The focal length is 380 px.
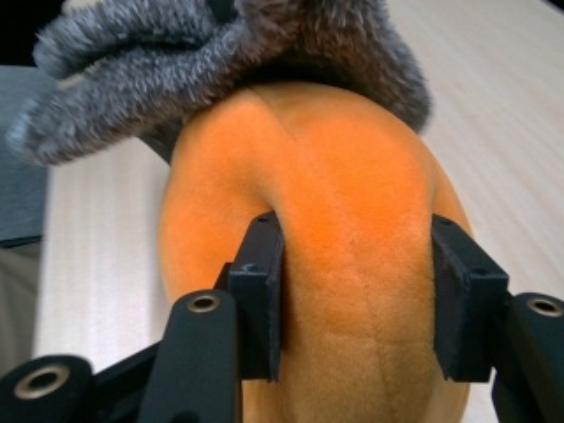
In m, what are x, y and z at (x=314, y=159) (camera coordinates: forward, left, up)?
(0.088, -0.008, 0.012)

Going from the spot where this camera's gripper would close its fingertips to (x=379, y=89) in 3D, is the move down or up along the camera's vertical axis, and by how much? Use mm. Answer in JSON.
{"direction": "up", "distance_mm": 43}

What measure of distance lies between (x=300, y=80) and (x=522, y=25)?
1.586ft

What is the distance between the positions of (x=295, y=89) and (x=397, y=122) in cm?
3.0

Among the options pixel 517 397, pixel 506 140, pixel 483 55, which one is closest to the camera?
pixel 517 397

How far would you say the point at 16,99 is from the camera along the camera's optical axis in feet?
4.264

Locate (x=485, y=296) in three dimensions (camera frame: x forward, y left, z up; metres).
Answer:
(0.067, -0.037, -0.016)

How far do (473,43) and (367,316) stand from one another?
443 millimetres

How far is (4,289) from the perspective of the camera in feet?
0.925

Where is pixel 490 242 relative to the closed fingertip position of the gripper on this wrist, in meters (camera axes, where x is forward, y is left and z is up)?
(0.126, -0.117, -0.013)

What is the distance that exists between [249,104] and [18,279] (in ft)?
0.905

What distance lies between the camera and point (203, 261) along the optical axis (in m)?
0.110

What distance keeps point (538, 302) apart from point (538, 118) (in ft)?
1.109

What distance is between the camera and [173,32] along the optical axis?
12.0 cm

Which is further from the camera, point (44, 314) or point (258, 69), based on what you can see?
point (44, 314)

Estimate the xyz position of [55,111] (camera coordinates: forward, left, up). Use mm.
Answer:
(131, 74, 33)

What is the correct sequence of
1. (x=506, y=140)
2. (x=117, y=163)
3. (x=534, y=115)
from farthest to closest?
(x=534, y=115), (x=506, y=140), (x=117, y=163)

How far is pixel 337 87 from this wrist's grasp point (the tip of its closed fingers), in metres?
0.045

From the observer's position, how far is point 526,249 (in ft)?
0.771

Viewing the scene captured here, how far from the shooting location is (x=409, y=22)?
433 mm

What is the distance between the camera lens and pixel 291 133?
0.092 metres

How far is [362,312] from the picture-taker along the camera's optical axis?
0.075 metres

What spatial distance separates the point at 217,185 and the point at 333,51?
0.178 feet

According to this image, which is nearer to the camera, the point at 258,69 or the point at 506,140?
the point at 258,69

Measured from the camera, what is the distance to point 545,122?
1.065 ft

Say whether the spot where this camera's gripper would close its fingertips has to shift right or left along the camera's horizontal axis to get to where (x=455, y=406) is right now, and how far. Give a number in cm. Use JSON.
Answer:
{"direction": "right", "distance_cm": 2.3}

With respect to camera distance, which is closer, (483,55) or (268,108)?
(268,108)
